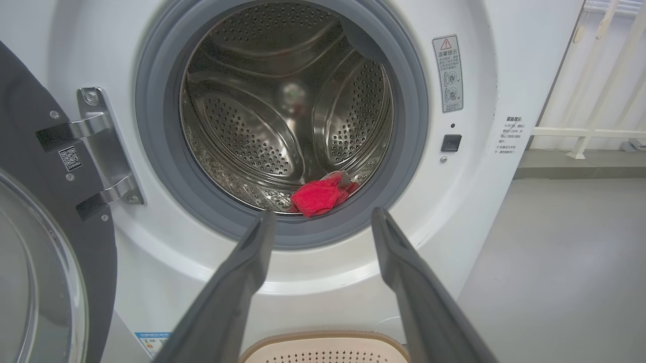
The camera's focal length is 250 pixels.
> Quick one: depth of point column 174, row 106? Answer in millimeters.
Maybe 281 millimeters.
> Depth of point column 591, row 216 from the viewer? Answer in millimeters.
Close to 932 millimeters.
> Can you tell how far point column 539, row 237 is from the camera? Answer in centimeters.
I'd estimate 83.0 centimeters.
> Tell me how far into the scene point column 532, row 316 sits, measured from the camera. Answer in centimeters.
Approximately 57.3 centimeters.
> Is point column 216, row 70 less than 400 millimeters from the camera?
no
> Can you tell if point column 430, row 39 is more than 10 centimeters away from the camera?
yes
